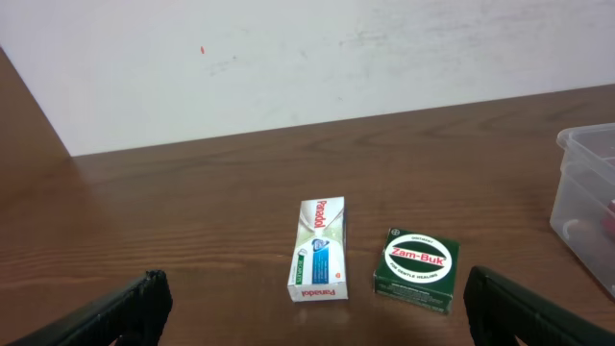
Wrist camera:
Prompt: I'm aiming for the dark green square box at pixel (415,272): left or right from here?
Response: Right.

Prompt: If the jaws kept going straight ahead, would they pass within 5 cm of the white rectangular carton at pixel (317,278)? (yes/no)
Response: No.

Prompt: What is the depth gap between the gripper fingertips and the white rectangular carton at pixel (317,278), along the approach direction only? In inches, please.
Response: 5.1 in.

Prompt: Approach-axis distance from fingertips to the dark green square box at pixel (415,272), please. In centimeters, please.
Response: 12.7 cm.

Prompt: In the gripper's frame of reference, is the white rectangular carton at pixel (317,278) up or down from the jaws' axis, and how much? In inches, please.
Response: Down by 5.0 in.

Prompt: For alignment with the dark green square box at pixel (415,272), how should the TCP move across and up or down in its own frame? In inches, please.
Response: Right by 3.5 in, down by 4.6 in.

